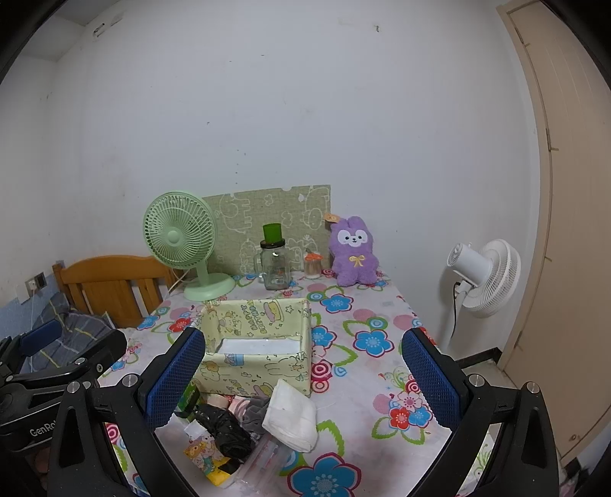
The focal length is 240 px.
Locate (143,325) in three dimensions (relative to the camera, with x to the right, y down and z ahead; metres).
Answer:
(-0.431, 0.172, 0.510)

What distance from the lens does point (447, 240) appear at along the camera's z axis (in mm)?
778

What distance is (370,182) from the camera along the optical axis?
0.715m

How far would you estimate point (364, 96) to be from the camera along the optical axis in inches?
24.08

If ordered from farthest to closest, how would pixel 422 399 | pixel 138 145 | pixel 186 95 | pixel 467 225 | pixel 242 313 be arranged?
pixel 467 225 > pixel 138 145 > pixel 186 95 > pixel 242 313 > pixel 422 399

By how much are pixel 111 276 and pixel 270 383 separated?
3.076ft

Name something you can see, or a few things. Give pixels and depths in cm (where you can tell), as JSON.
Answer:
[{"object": "black crumpled bag", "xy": [225, 424], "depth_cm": 22.3}, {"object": "white floor fan", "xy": [483, 277], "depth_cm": 61.3}, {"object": "folded white cloth", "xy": [292, 415], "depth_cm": 24.2}, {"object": "open yellow cartoon box", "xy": [260, 344], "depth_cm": 43.4}, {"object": "grey cloth", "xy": [254, 411], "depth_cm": 24.5}, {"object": "cartoon-printed packet", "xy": [204, 455]}]

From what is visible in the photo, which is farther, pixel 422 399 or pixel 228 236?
pixel 228 236

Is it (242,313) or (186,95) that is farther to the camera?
(186,95)

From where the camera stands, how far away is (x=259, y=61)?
1.840 ft

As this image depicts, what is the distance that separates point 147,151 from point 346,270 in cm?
81.4

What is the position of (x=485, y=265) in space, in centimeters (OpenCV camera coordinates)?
(60.2, 1.3, 61.0)

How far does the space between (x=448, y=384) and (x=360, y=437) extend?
25.8 centimetres

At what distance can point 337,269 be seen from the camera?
0.679m

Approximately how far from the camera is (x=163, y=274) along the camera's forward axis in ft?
2.531

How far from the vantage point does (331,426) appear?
0.265 metres

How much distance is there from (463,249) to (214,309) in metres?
0.725

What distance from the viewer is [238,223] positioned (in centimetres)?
75.9
